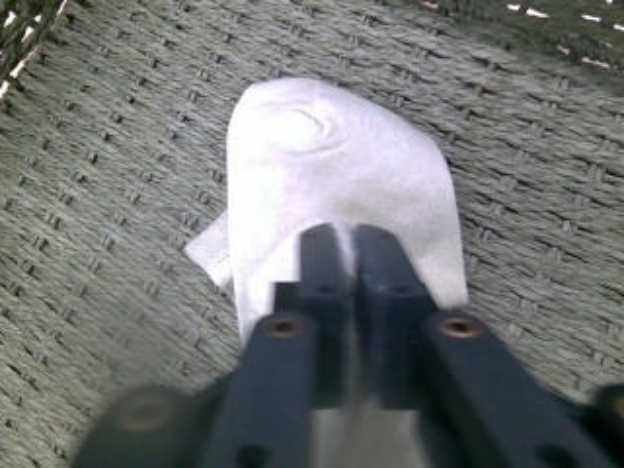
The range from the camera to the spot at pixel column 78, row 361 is 0.167 metres.
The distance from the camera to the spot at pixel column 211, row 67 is 0.180 metres.
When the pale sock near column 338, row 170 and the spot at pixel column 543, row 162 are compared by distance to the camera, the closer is the pale sock near column 338, row 170.
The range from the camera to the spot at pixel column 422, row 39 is 0.167 metres.
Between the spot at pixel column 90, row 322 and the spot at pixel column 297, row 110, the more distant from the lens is the spot at pixel column 90, row 322.
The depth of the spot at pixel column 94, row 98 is 0.187 metres.
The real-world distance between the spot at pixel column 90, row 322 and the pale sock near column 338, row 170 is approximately 0.118 metres.
